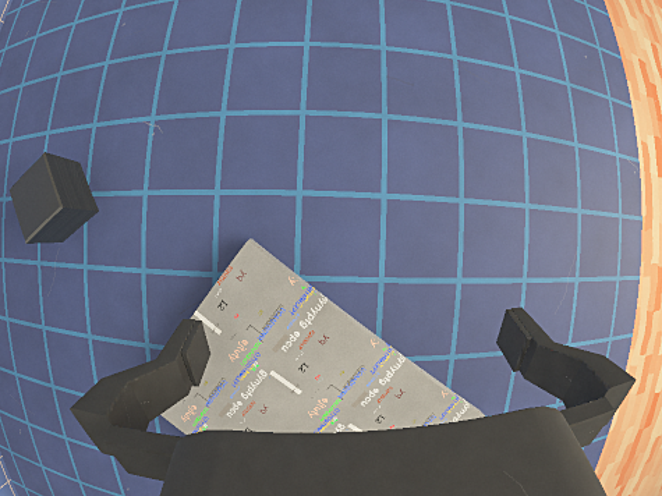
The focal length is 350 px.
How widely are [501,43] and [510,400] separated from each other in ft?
0.844

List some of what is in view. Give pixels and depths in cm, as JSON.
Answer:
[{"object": "book", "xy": [301, 362], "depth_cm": 19.2}, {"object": "cube", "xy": [52, 199], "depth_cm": 15.5}]

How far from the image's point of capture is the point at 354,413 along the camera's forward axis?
0.194 meters

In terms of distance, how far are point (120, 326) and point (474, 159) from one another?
25.6 centimetres

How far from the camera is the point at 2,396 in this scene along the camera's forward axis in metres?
0.197

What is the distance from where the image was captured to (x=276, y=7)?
19.5 cm

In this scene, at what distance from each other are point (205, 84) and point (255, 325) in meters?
0.154

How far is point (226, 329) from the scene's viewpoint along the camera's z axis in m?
0.190

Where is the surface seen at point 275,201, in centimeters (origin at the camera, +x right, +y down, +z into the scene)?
(-3.3, -2.7, 20.0)

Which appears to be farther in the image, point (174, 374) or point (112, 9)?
point (112, 9)

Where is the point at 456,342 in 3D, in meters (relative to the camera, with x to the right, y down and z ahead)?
(0.080, 0.060, 0.206)

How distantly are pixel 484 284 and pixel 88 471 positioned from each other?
1.143 ft

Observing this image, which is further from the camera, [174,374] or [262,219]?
[262,219]

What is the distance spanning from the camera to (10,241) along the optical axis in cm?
19.4

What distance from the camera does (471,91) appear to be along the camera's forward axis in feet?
0.659

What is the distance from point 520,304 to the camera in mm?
207

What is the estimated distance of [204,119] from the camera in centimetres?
19.6
